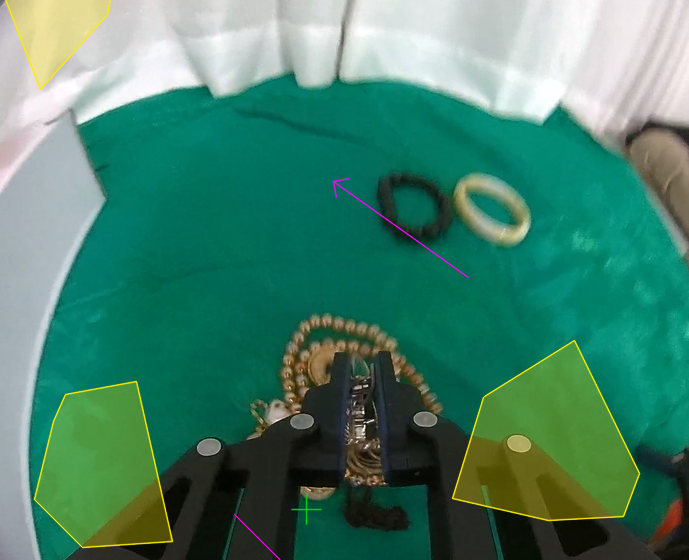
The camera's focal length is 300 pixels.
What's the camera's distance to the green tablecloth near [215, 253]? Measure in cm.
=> Approximately 19.5 centimeters.
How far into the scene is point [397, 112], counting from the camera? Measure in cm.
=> Approximately 33.8 centimeters.
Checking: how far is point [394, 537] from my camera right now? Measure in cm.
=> Somewhere near 11.2 centimeters.
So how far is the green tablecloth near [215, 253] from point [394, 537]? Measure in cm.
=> ~20.5 centimeters
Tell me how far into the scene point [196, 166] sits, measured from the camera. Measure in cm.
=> Depth: 24.2 centimeters.
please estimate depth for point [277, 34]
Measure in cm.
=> About 30.8 centimeters from the camera.
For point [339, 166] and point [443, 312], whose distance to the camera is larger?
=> Point [339, 166].
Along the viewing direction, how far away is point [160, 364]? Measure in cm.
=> Depth: 14.9 centimeters.
